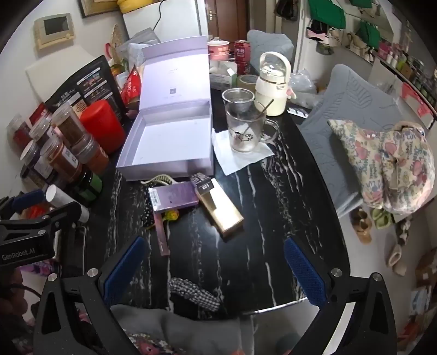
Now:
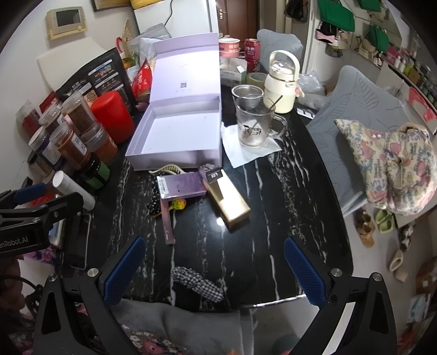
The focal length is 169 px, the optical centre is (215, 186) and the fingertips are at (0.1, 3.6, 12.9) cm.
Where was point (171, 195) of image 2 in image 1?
[164, 207]
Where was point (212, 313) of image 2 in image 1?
[210, 321]
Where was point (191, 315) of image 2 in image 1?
[189, 321]
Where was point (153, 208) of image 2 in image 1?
[147, 220]
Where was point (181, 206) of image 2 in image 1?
[174, 217]
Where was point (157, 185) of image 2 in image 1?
[149, 197]
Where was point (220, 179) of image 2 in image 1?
[212, 190]
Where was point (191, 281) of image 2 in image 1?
[188, 292]
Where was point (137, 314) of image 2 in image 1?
[136, 318]
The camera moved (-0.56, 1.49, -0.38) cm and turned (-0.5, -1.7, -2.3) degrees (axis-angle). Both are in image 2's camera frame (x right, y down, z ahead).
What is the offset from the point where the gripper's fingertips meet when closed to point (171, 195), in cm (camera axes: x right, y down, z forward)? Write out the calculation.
Match in image 1: (164, 207)
Lens distortion: small
With the camera's turn undone = (164, 207) rotated by (0.5, 1.7, 2.3) degrees = (169, 203)
Shift in y = 203 - 195 = 8 px, too small to triangulate
Estimated depth ≈ 30.0 cm
Right of the camera ≈ -7.9 cm
Down from the camera ≈ 1.8 cm
From the fingertips = (right, down, depth) - fingertips = (-7.9, 1.8, 30.0) - (0.1, 3.6, 12.9) = (-8.0, -1.8, 17.1) cm
If I closed now, would that point be between the fingertips? no
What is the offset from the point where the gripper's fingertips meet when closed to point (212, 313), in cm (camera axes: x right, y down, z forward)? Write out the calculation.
Match in image 1: (210, 321)
Lens distortion: too large to triangulate
Estimated depth ≈ 22.3 cm
Right of the camera ≈ -0.5 cm
Down from the camera ≈ 21.4 cm
From the fingertips = (right, down, depth) - fingertips = (-0.5, 21.4, 22.3) - (0.1, 3.6, 12.9) = (-0.6, 17.8, 9.4) cm
If I closed now, would that point be between the fingertips? no
